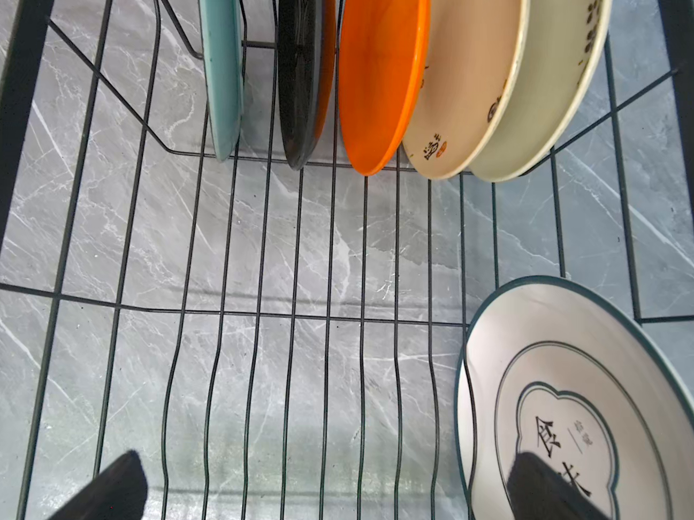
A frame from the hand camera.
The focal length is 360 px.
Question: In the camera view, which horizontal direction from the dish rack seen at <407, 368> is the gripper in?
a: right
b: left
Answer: b: left

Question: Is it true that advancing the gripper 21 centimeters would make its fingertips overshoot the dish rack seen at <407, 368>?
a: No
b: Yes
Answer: b: Yes

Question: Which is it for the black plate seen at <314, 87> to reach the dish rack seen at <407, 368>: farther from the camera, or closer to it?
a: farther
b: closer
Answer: a: farther

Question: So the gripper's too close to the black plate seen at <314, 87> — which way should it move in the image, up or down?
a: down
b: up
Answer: a: down

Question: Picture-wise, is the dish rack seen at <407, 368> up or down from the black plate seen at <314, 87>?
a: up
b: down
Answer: b: down

